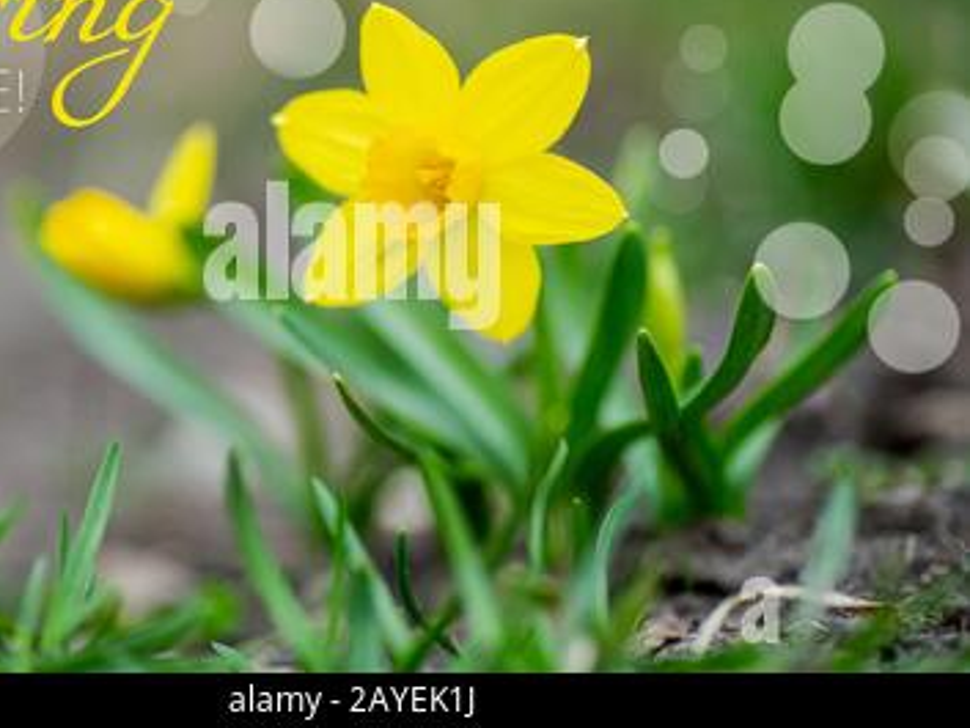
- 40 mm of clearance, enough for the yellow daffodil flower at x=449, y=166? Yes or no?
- No.
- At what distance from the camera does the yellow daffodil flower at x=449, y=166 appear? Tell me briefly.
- About 411 mm from the camera.
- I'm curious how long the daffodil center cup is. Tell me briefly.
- Maybe 21 mm.
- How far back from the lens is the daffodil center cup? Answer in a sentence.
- I'd say 412 mm.
